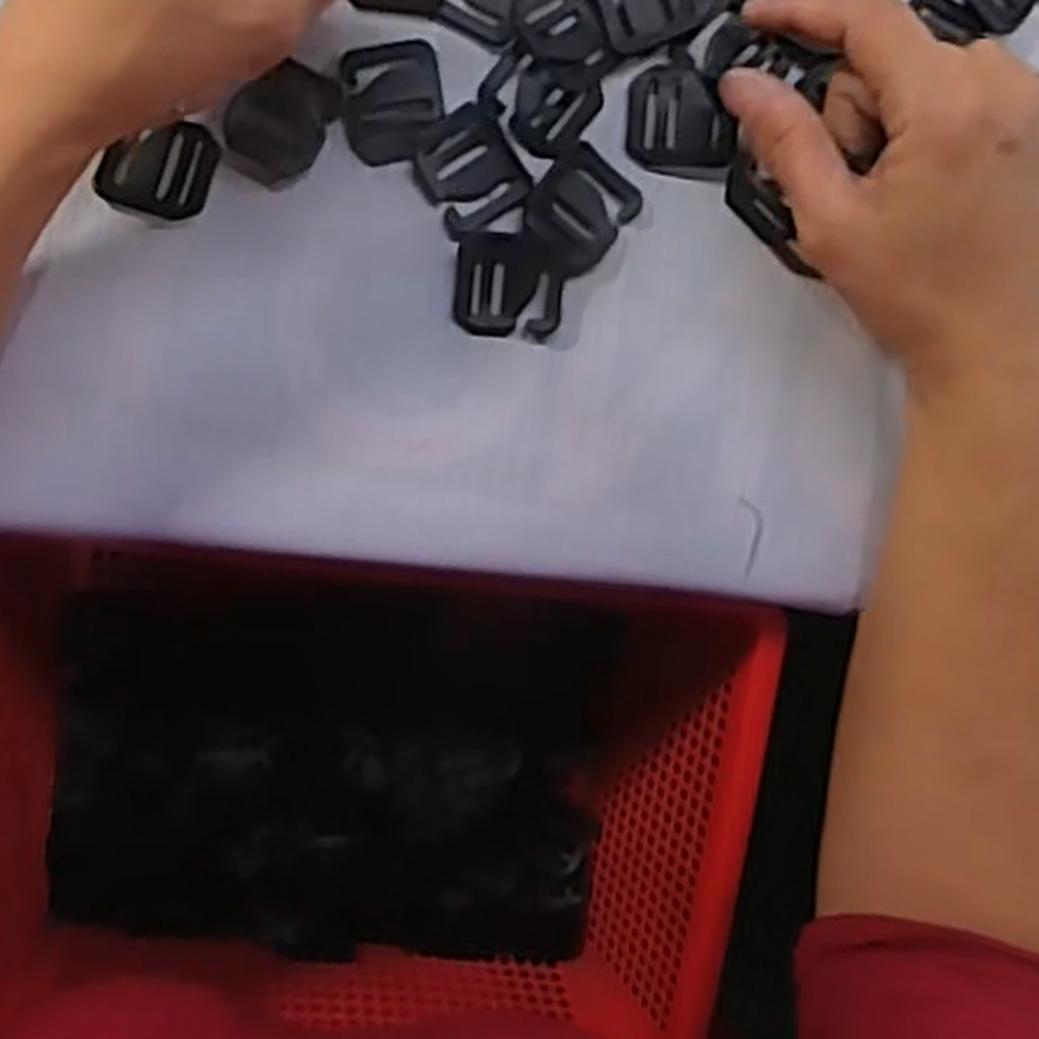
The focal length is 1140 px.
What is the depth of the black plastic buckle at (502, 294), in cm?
36.6
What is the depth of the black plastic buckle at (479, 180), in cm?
36.2
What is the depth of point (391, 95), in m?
0.36
